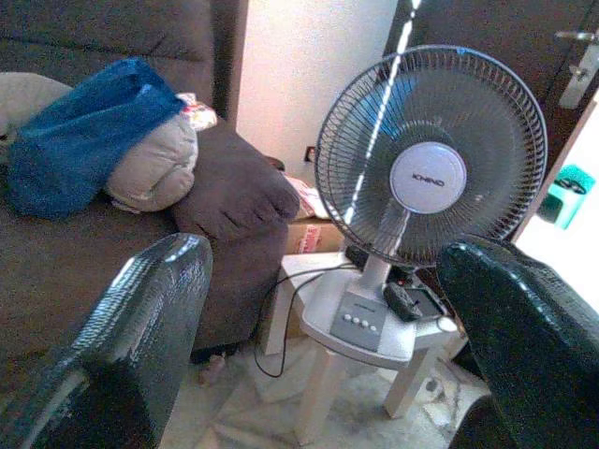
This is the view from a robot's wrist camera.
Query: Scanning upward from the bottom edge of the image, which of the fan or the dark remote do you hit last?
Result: The fan.
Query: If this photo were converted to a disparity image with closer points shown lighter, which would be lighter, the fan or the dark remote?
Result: The fan.
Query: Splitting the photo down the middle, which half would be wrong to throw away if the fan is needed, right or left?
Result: Right.
